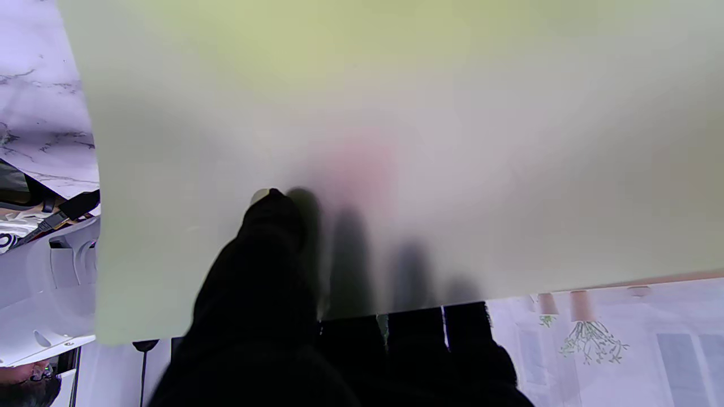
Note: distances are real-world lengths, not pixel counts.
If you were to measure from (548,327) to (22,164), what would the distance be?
2.687 feet

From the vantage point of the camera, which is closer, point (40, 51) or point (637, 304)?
point (40, 51)

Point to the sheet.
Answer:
[396, 113]

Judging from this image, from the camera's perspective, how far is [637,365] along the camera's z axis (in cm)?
43.9

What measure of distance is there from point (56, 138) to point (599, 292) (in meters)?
0.764

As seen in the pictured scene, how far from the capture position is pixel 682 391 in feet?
1.291

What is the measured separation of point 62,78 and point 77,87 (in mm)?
11

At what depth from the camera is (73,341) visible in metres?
0.260

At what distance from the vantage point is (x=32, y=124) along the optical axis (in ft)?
0.965

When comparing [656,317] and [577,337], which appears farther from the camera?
[577,337]

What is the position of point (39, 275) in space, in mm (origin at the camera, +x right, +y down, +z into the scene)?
(-263, 49, 253)

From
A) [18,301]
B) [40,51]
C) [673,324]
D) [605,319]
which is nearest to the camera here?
[40,51]

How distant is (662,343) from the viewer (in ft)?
1.376

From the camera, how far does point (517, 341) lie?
1.966ft

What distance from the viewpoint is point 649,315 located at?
0.439 metres

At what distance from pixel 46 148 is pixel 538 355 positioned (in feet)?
2.579

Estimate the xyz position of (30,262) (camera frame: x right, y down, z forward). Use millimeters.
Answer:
(-271, 38, 253)

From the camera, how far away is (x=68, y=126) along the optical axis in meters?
0.302
